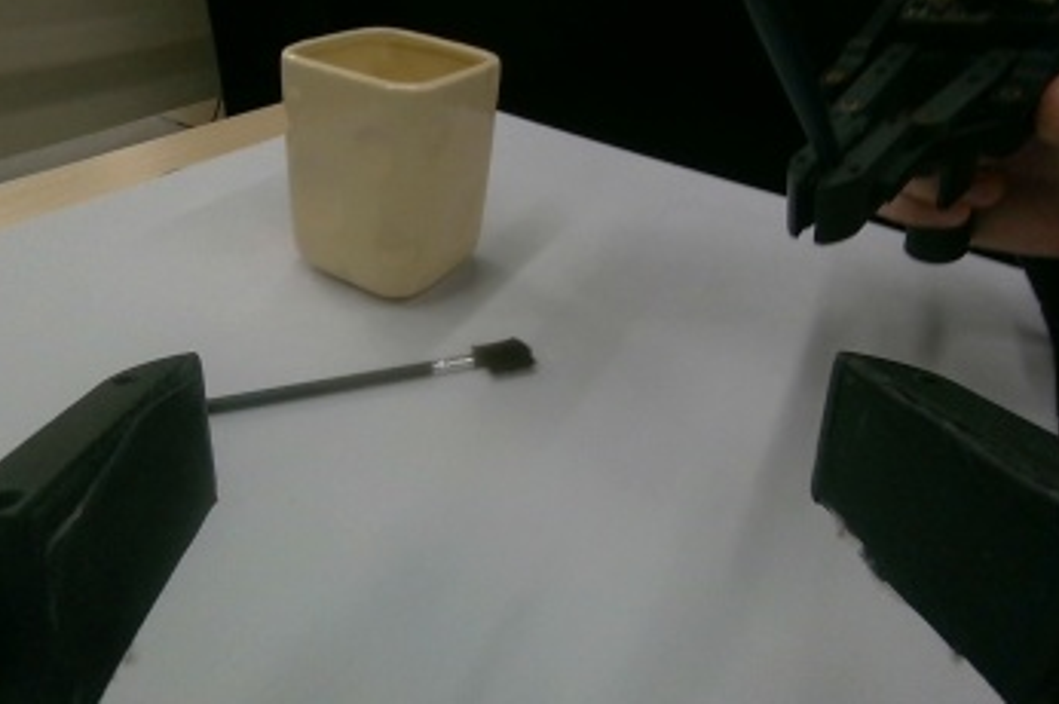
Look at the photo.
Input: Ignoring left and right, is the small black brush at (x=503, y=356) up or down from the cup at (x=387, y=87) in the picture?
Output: down
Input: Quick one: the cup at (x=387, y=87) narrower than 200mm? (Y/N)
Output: Y
